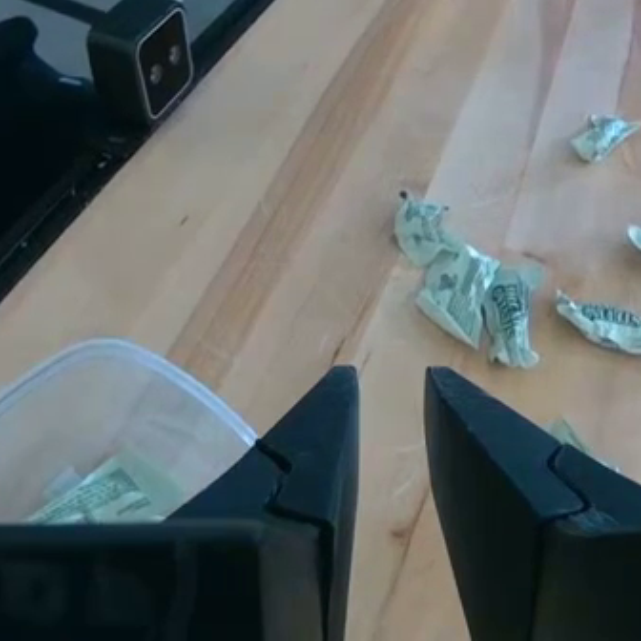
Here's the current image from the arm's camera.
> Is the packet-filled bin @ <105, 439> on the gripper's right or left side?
left
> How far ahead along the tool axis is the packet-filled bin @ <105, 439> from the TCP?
approximately 0.095 metres
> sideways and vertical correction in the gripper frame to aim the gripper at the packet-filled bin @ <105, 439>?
0.097 metres to the left and 0.072 metres down
